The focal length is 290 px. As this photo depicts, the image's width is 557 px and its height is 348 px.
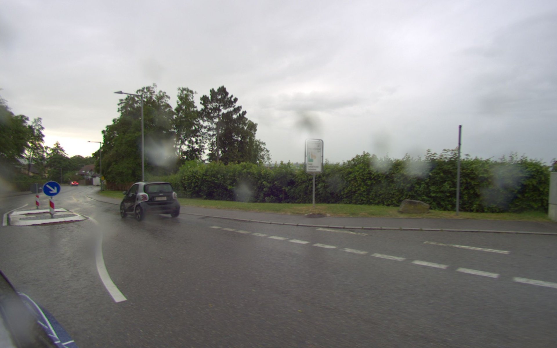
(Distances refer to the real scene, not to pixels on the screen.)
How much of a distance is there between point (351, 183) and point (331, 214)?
4.64 meters

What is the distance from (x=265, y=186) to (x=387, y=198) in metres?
7.96

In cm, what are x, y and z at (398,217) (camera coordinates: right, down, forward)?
(397, 140, 925)

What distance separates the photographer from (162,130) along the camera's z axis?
45362 millimetres

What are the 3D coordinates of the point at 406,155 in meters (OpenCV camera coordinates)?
(6.08, -0.77, 13.30)

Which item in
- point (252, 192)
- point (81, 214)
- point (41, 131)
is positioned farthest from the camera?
point (41, 131)

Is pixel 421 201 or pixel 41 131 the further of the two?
pixel 41 131

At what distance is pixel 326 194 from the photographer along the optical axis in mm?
15787

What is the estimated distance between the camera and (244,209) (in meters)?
13.1

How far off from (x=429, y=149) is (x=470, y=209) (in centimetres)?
282

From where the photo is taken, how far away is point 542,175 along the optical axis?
34.2ft

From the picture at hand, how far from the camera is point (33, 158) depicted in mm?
67930

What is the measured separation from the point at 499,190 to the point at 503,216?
6.64 feet

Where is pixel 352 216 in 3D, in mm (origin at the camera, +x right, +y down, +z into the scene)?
(2659, 1439, 9812)

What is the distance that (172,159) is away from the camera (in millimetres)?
47434

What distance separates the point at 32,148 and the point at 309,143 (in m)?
81.3

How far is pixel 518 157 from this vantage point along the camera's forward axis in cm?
1084

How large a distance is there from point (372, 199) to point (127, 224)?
35.1 ft

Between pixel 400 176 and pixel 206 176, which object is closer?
pixel 400 176

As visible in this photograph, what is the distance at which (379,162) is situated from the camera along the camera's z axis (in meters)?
13.9

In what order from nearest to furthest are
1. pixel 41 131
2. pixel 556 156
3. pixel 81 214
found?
pixel 556 156, pixel 81 214, pixel 41 131

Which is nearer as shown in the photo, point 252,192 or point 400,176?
point 400,176

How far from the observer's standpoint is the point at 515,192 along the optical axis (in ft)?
35.6
